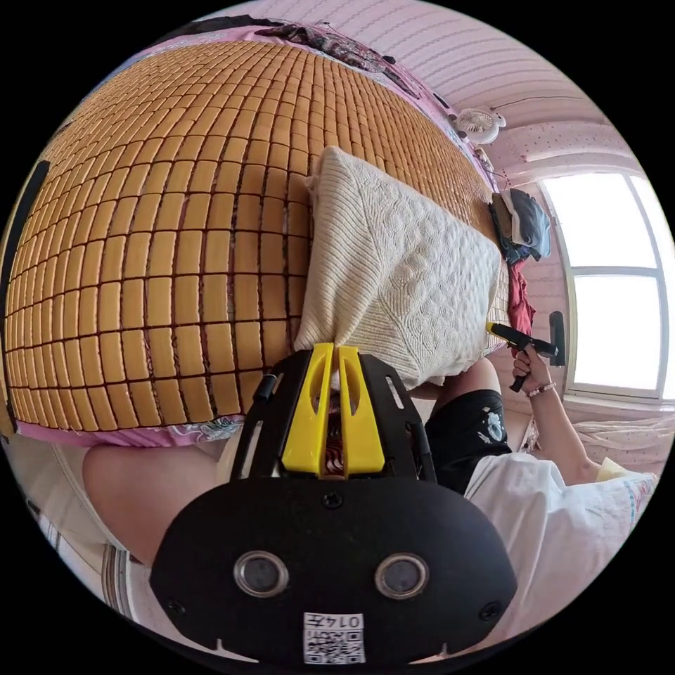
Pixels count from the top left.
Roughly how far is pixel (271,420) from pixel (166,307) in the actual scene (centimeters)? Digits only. 11.4
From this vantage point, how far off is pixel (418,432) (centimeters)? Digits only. 7.1
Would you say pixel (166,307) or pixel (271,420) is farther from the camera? pixel (166,307)
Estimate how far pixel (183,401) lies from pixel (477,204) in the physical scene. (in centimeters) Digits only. 81.7
